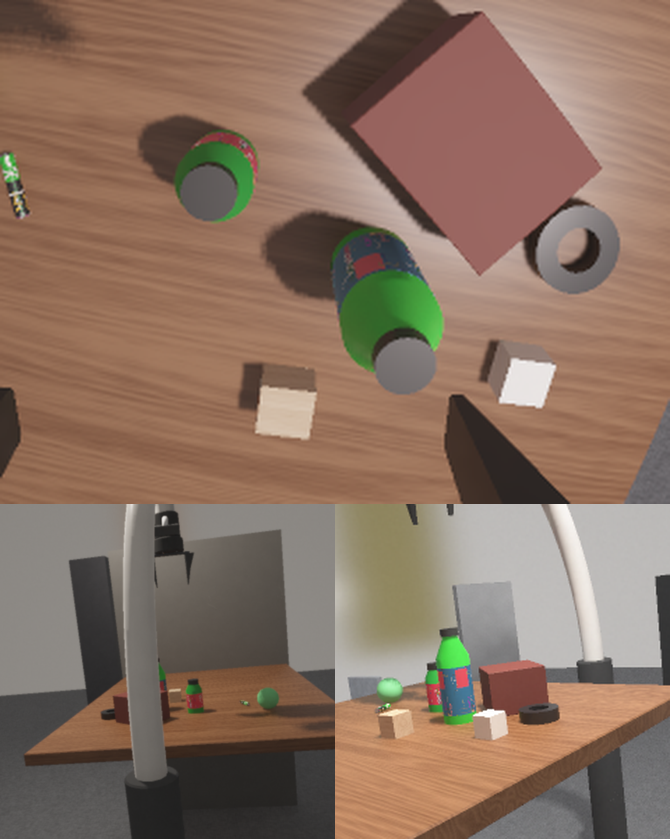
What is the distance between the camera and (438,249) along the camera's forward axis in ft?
1.61

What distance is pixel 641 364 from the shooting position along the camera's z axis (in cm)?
52.7

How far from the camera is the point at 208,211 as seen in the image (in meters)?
0.38

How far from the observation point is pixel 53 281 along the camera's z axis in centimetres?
48.0

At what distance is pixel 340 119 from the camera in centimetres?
46.1

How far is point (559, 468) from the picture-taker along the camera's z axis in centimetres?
54.9

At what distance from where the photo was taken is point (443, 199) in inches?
15.84

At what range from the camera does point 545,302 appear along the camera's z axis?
506 millimetres

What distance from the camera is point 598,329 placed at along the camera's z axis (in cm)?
51.6

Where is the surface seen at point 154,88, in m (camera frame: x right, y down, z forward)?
(-0.115, -0.105, 0.448)
